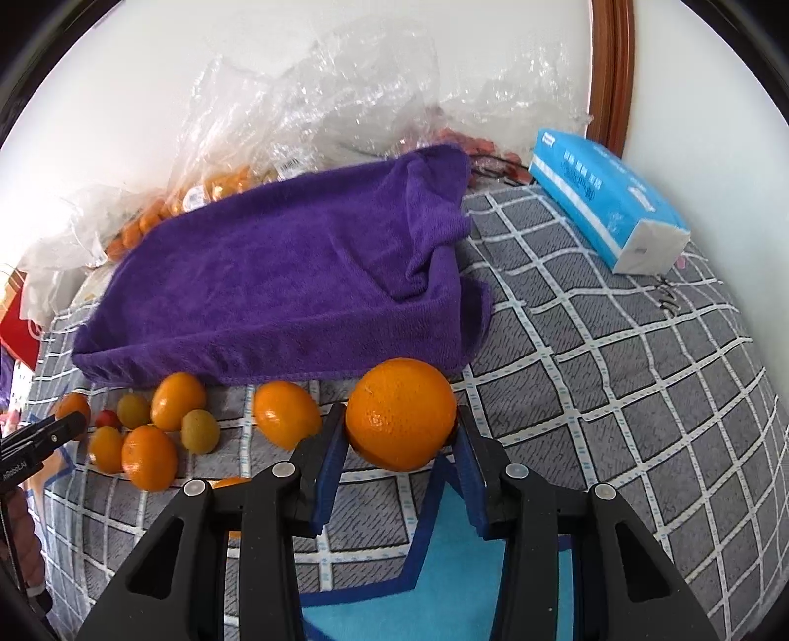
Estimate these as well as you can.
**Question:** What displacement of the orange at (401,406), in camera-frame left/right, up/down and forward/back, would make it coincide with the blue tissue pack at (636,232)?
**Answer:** right 15.9 centimetres / up 9.2 centimetres / forward 5.4 centimetres

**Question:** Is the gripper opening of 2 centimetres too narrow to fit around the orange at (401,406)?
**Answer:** yes

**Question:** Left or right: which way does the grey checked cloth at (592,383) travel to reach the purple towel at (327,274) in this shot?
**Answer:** left

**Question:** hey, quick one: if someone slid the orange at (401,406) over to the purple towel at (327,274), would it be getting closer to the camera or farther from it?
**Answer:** farther

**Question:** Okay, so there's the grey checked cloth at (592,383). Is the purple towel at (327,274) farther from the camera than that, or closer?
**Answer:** farther

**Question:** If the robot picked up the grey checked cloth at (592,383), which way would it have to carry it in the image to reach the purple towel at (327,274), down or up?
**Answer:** up

